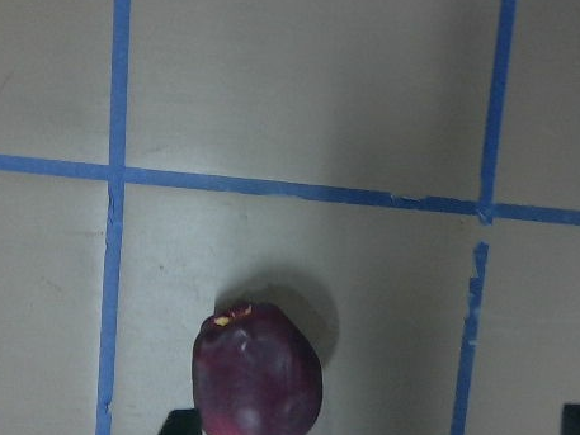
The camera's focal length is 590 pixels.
Ranking the point at [405, 272] and the point at [278, 429] by distance from the camera, which comes out farther?
point at [405, 272]

Length of the straight line joining the point at [260, 17] and the point at [557, 69], in inches? Number only.
7.6

Give me the depth of the point at [246, 223]. (Unit: inches) Number only.
15.2

What's the depth to the point at [260, 17], in inches? Number only.
14.4

At what distance from the camera does the point at [517, 140] appear, in inches? Number only.
14.7

What's the distance between the point at [15, 388] and the point at [517, 140], in inches? Number only.
14.6

From the camera, how far is the point at [557, 69], in inches? Number only.
14.4

From where this photo was taken, how far away is the point at [15, 388], in inches? Number only.
16.1

